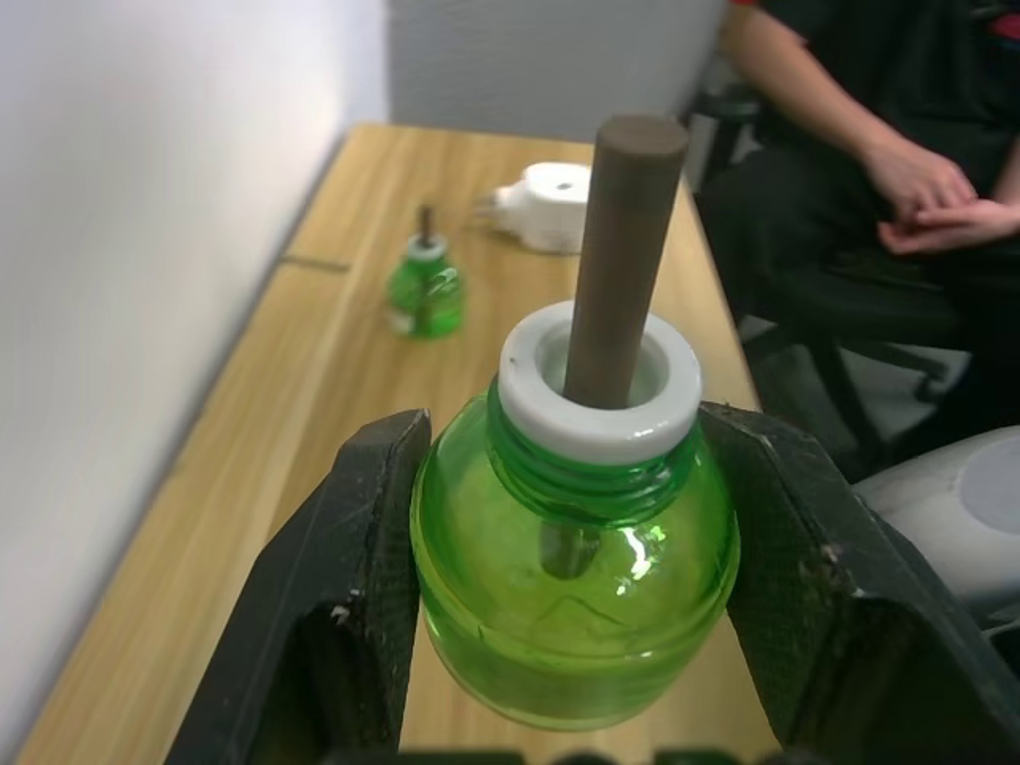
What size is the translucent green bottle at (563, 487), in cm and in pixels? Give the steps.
True size ≈ 5.4 cm
Endpoints: (530, 318), (611, 724)
Apparent size = √((611 - 530)² + (724 - 318)²) = 414 px
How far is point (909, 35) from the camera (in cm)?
84.4
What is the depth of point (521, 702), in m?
0.079
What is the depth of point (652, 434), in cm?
6.6
